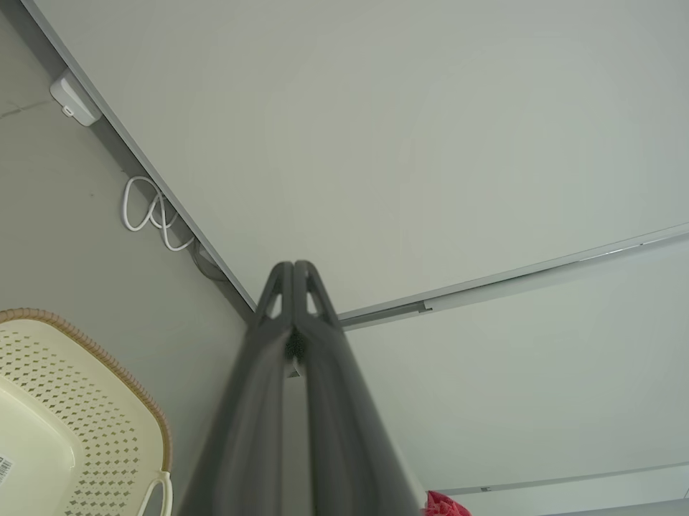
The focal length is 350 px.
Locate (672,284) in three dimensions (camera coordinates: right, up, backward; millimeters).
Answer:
(761, -62, -863)

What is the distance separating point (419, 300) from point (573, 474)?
1169 millimetres

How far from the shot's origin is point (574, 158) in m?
0.690

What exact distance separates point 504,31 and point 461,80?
9.1 cm

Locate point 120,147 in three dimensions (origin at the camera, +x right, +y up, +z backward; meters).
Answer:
(-0.496, 0.248, -0.715)

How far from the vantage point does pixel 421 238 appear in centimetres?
80.0

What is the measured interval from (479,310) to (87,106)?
3.278ft

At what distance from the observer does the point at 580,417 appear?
3.967 feet

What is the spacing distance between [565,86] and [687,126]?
0.817 ft

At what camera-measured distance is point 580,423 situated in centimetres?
122.9

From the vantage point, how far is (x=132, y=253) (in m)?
0.667

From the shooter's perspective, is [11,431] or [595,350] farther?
[595,350]

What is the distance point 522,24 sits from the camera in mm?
555

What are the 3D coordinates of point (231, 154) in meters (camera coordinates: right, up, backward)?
(-0.225, 0.208, -0.675)

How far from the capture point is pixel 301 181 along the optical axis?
713mm

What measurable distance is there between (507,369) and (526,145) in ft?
2.225

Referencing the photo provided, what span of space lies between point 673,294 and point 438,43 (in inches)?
32.38

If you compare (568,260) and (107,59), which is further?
(568,260)

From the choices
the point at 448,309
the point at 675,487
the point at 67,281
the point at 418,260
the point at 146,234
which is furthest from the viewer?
the point at 675,487

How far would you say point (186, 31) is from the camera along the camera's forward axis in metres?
0.541

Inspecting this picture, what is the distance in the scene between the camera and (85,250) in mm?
562

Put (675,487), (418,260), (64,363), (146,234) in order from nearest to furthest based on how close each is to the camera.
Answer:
(64,363) → (146,234) → (418,260) → (675,487)

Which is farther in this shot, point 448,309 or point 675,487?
point 675,487
